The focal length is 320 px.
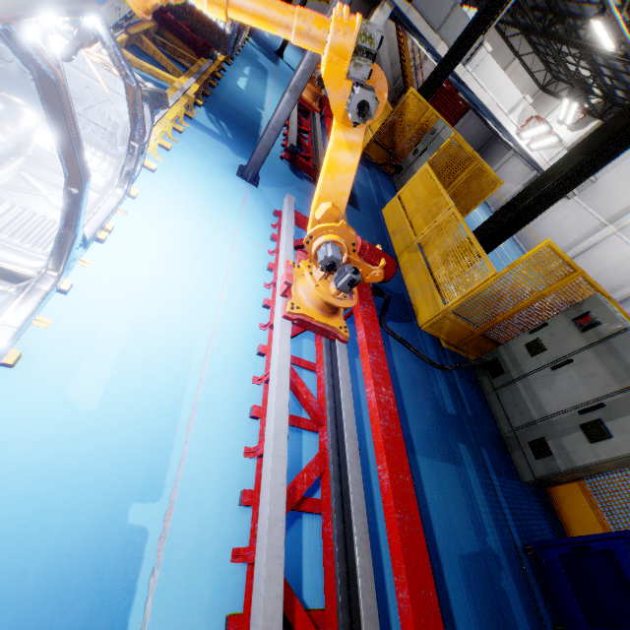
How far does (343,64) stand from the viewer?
185 cm

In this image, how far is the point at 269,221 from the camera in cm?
469

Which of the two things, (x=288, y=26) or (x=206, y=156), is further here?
(x=206, y=156)

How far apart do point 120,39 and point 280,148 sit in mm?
2964

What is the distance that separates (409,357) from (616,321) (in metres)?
2.83

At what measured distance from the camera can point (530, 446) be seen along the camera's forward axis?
464 centimetres

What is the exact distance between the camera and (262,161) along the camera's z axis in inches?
191

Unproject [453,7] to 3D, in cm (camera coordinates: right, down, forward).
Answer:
(616, -1369, 1402)

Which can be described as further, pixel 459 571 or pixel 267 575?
pixel 459 571

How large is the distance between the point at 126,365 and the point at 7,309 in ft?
2.51

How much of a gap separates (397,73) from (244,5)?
30.7 metres

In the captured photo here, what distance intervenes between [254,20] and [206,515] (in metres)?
3.01

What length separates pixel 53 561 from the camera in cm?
160

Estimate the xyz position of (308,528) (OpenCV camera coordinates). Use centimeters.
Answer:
(-5, 165, 244)

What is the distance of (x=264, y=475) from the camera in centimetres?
217

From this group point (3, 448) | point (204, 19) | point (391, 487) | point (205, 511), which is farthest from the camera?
point (204, 19)

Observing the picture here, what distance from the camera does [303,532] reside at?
2.40 metres

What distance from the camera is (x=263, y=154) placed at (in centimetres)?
477

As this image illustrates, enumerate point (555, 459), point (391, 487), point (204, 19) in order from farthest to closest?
1. point (204, 19)
2. point (555, 459)
3. point (391, 487)

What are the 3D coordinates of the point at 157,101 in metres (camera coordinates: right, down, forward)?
(-1.33, -1.79, 2.64)

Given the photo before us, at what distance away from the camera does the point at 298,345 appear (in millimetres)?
3545

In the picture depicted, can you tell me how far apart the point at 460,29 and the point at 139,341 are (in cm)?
1979

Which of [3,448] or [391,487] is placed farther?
[391,487]
